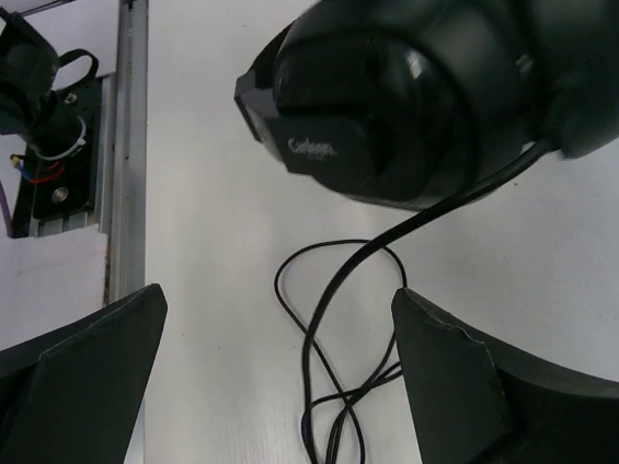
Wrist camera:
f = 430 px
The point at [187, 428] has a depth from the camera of 13.2 in.
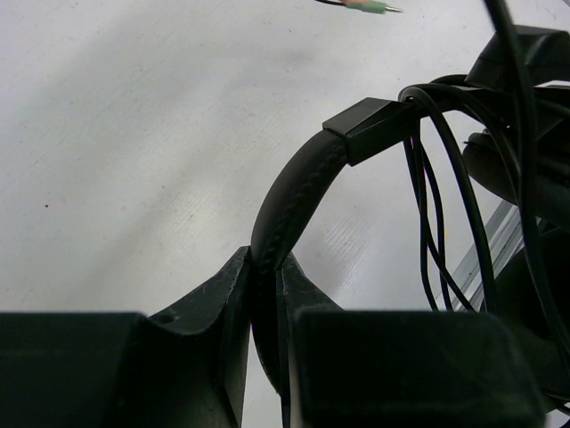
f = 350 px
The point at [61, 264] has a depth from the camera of 12.2 in.
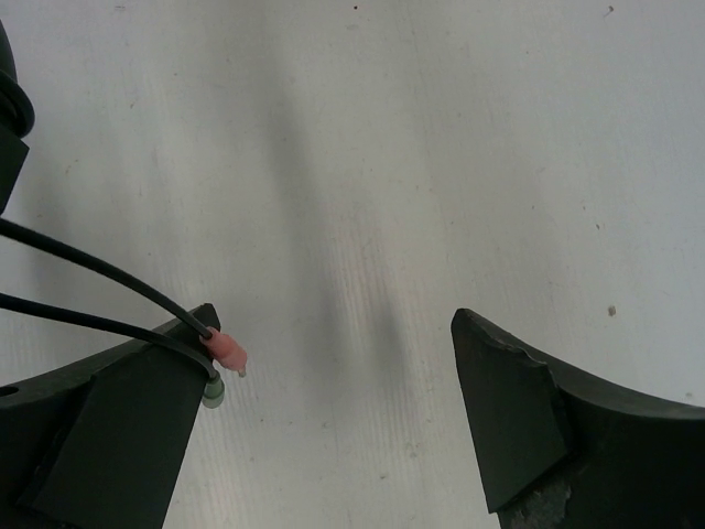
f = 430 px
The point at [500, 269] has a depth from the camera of 10.8 in.
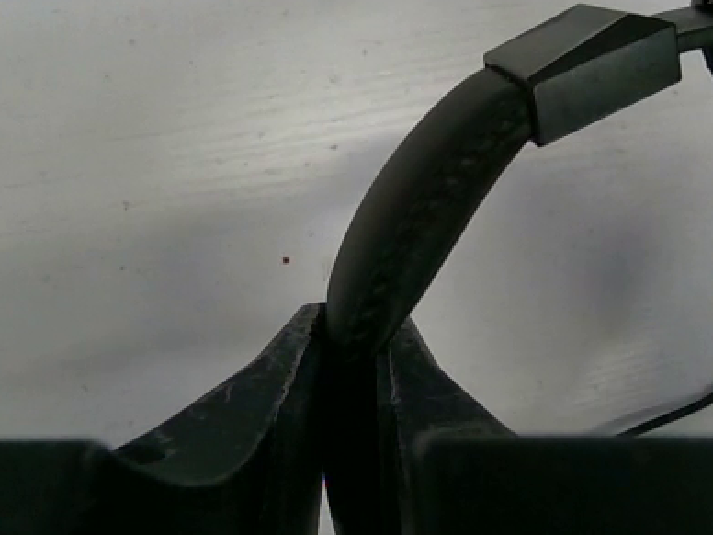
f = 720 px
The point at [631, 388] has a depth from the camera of 10.6 in.
